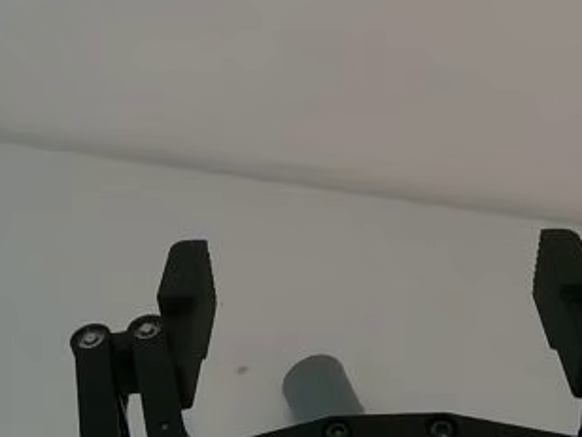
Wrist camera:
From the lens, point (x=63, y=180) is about 0.49 m away.
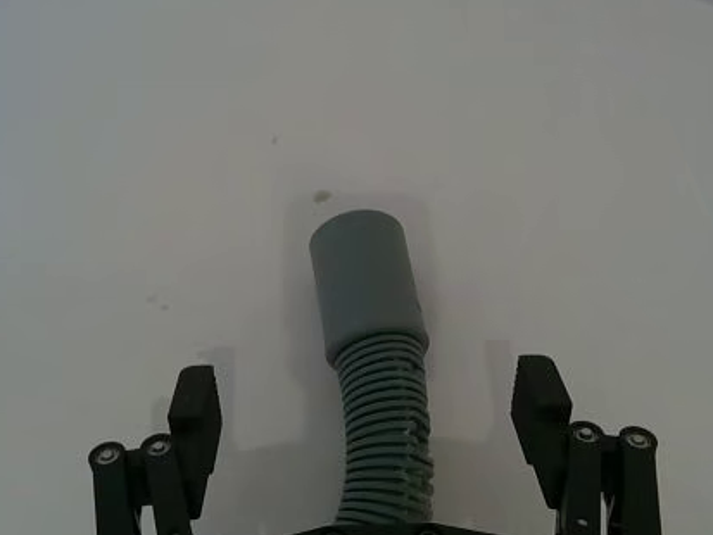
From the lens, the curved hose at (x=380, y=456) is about 0.16 m away.
